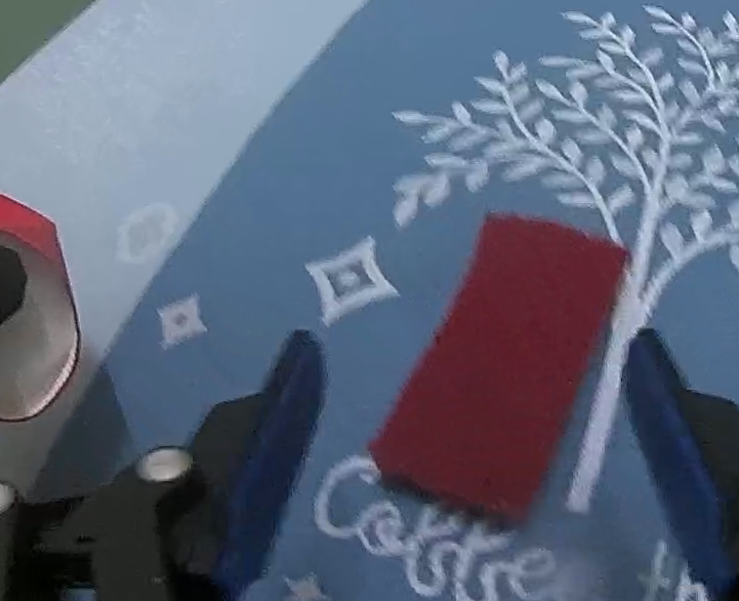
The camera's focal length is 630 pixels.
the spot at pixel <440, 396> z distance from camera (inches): 7
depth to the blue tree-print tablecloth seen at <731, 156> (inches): 7
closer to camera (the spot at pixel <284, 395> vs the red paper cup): spot at pixel <284, 395>
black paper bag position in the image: No black paper bag in this image
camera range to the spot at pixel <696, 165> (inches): 7
